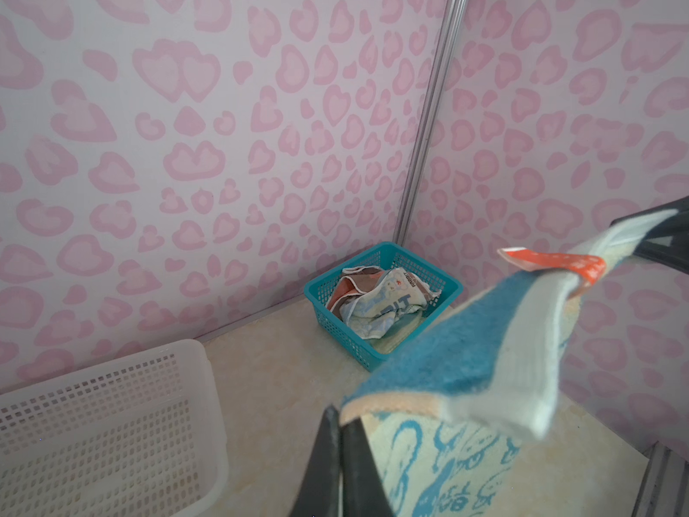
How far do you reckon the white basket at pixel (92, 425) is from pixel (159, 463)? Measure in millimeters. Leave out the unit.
137
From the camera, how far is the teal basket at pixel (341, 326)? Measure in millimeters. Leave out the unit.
601
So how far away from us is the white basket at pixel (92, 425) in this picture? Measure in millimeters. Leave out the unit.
480
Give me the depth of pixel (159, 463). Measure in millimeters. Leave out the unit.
459
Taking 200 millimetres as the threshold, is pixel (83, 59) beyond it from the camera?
Yes.
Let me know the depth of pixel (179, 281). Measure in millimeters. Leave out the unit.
594
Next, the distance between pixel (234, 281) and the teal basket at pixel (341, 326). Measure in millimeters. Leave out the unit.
278
